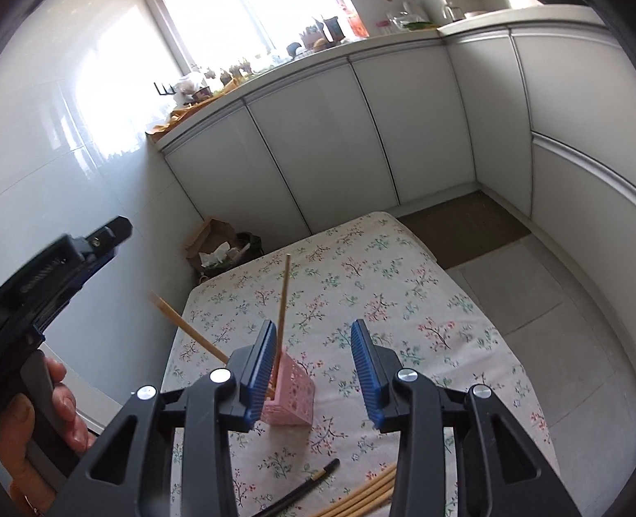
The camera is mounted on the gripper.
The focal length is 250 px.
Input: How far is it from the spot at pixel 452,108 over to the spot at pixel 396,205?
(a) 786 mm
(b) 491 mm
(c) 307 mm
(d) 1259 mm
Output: b
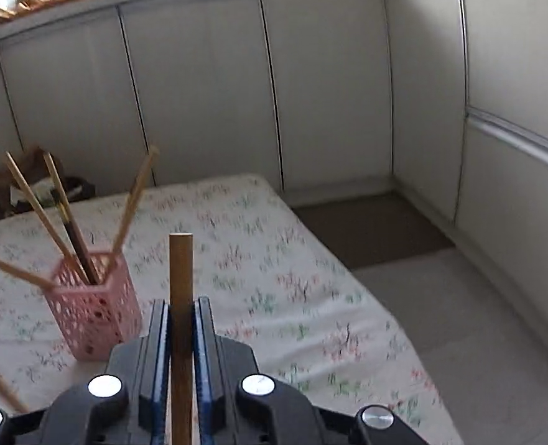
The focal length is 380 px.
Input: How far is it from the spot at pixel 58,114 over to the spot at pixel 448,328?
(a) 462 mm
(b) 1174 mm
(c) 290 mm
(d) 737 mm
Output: b
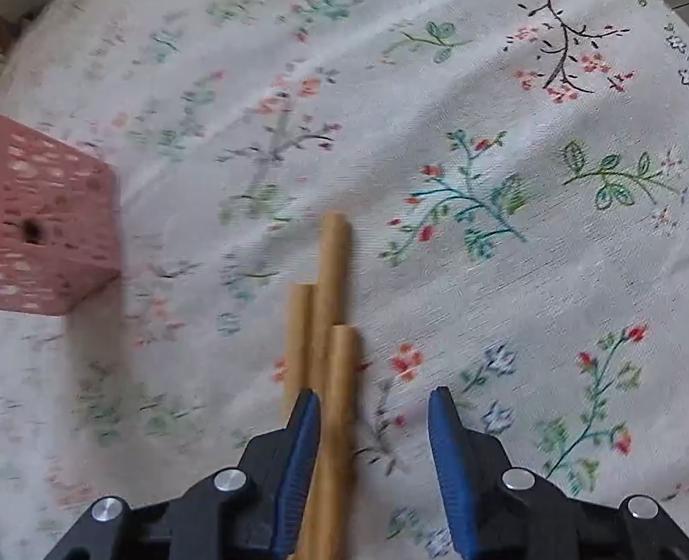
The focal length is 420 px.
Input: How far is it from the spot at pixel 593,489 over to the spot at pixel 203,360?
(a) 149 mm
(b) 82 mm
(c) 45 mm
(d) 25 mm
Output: a
